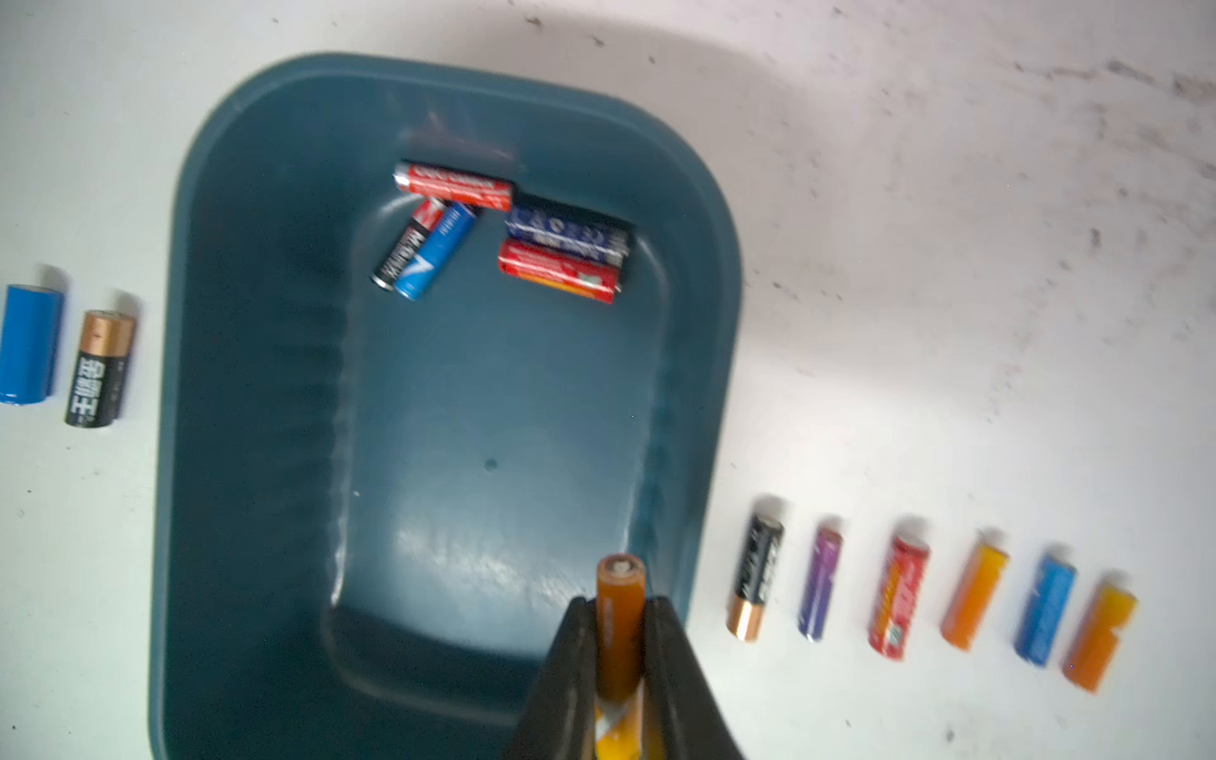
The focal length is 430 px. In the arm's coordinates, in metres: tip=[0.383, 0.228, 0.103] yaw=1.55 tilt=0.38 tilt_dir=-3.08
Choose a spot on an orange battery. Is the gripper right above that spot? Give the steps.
Orange battery: pixel (618, 633)
Where the gripper would land: (610, 621)
Offset right in the picture ~ 0.002 m
Offset up in the picture ~ 0.004 m
Picture right, in the arm's axes = (cos(yaw), sin(yaw)) = (cos(1.55), sin(1.55)) = (0.021, 1.000)
Picture up, in the arm's axes = (-sin(yaw), cos(yaw)) = (-1.000, 0.021)
Move = offset right * picture right + offset up * picture up = 0.002 * (0.021, 1.000) + 0.004 * (-1.000, 0.021) = (-0.004, 0.002) m
New position = tip + move = (0.383, 0.228) + (-0.004, 0.002) = (0.379, 0.230) m
Length of the move = sqrt((-0.004)**2 + 0.002**2) = 0.004 m
Lined up (within 0.02 m)? 0.004 < 0.02, so yes
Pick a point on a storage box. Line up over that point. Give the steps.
Storage box: pixel (462, 428)
Where the gripper would land: (610, 621)
Offset right in the picture ~ -0.067 m
Offset up in the picture ~ 0.022 m
Picture right, in the arm's axes = (cos(yaw), sin(yaw)) = (cos(1.55), sin(1.55)) = (0.021, 1.000)
Picture up, in the arm's axes = (-sin(yaw), cos(yaw)) = (-1.000, 0.021)
Move = offset right * picture right + offset up * picture up = -0.067 * (0.021, 1.000) + 0.022 * (-1.000, 0.021) = (-0.023, -0.067) m
New position = tip + move = (0.383, 0.228) + (-0.023, -0.067) = (0.360, 0.161) m
Length of the move = sqrt((-0.023)**2 + (-0.067)**2) = 0.071 m
Lined up before the move (within 0.02 m)? 0.071 >= 0.02, so no
